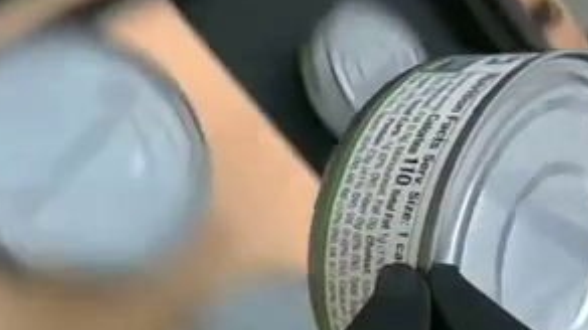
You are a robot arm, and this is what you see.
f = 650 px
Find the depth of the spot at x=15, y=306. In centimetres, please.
It's roughly 22 centimetres from the lens.

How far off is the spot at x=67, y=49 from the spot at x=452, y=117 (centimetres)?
Just about 18 centimetres.

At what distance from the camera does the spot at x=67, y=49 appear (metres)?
0.25 metres or so.

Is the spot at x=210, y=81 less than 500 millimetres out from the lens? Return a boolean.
True

